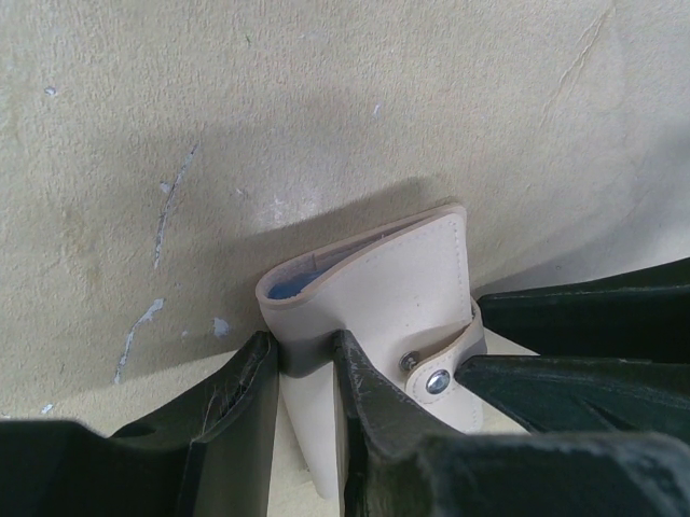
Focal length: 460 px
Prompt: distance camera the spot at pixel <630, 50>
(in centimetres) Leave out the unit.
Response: 17.4

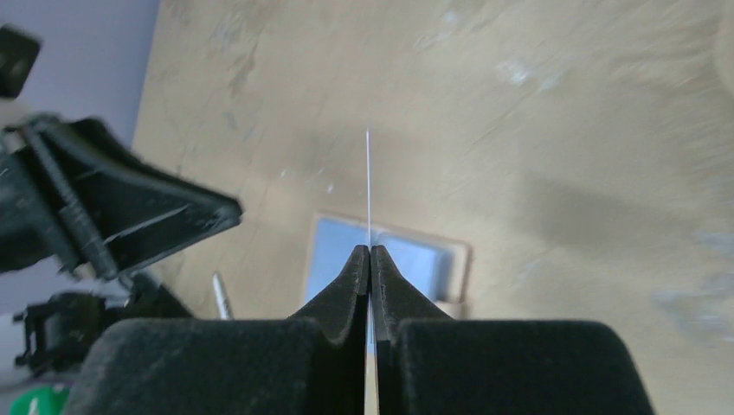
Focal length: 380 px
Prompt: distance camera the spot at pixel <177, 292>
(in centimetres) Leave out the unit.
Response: 52.1

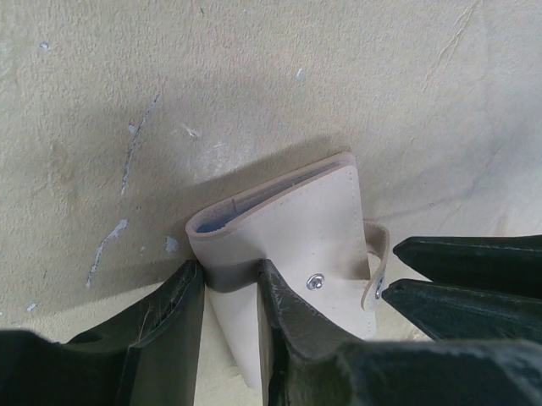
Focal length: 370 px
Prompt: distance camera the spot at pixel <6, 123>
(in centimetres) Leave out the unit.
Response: 9.7

